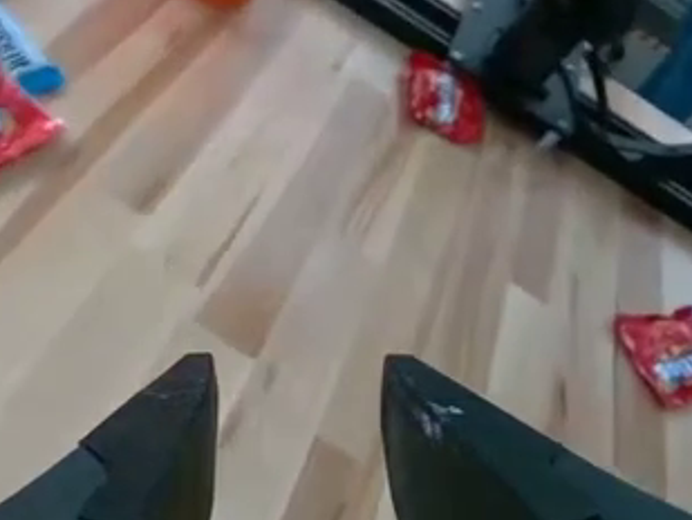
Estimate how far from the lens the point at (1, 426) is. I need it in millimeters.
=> 291 mm
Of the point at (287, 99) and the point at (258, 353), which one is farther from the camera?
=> the point at (287, 99)
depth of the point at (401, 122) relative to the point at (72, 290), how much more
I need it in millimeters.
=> 232 mm
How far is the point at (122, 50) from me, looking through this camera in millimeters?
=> 466 mm
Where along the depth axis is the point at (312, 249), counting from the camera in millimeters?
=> 447 mm
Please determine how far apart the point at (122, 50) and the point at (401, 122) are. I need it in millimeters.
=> 223 mm
